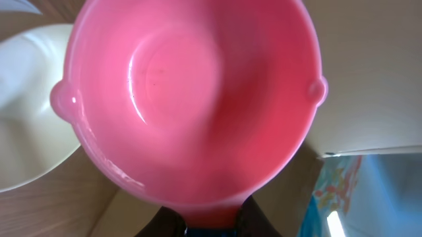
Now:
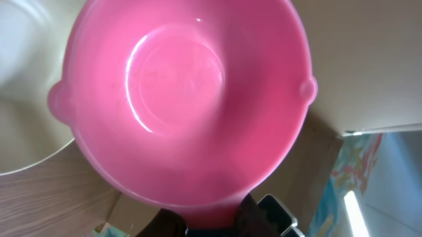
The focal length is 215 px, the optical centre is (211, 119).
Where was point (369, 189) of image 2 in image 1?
[351, 209]
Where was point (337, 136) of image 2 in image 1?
[318, 157]
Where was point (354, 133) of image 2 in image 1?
[334, 155]
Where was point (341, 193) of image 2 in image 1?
[325, 213]
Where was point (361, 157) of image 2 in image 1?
[343, 178]
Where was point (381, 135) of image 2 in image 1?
[361, 157]
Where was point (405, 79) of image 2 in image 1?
[373, 108]
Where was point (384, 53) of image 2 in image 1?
[353, 84]
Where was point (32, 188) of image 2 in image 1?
[13, 205]
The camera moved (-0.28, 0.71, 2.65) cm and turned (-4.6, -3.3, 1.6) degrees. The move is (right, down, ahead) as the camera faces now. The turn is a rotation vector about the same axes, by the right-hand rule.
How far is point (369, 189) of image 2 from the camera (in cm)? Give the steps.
In image 1: (351, 209)
Lens distortion: small
Corrected for the turn = (351, 209) rotated by (4.6, 3.3, -1.6) degrees = (367, 188)
Shift in x = 367 - 369 = -2 px, too small to triangulate
Depth: about 250.0 cm
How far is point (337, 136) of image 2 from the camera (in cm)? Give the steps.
In image 1: (318, 157)
Lens distortion: small
Corrected for the turn = (318, 157) rotated by (4.6, 3.3, -1.6) degrees = (334, 137)
Shift in x = 334 - 337 = -3 px, too small to triangulate
Depth: about 99.8 cm
